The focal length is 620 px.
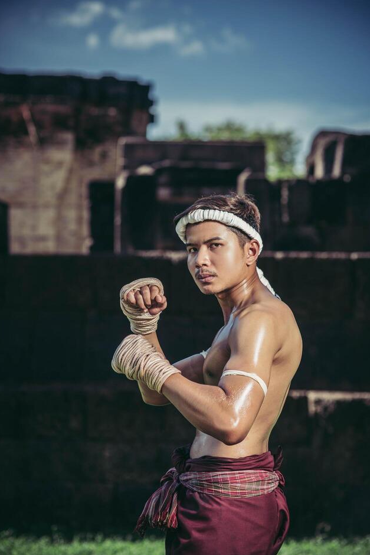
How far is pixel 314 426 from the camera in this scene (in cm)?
548

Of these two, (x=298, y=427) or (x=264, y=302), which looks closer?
(x=264, y=302)

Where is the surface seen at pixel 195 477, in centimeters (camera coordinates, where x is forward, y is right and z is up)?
(275, 5, -89)

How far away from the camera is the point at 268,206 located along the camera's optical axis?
8.15 meters

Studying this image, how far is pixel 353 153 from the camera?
28.9ft

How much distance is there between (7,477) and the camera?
18.4 ft

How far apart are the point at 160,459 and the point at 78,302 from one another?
5.52 feet

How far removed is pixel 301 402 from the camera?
5.47m

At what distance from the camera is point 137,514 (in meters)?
5.63

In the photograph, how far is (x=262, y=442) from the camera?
2.78m

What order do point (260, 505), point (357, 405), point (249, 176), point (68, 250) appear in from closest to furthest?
1. point (260, 505)
2. point (357, 405)
3. point (249, 176)
4. point (68, 250)

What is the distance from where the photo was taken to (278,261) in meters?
5.92

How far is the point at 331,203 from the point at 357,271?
262cm

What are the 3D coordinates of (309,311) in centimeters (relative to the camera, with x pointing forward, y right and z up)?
(590, 119, -32)

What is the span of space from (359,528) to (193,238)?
3.80m

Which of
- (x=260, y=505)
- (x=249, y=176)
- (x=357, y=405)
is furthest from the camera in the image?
(x=249, y=176)

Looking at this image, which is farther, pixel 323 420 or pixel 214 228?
pixel 323 420

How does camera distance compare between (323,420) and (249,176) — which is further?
(249,176)

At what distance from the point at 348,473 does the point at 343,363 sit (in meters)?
1.01

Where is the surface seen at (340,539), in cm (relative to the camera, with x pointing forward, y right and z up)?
(530, 133, -224)

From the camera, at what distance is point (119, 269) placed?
236 inches

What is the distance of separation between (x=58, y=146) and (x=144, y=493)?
13.3m

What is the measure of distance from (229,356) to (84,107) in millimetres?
15309
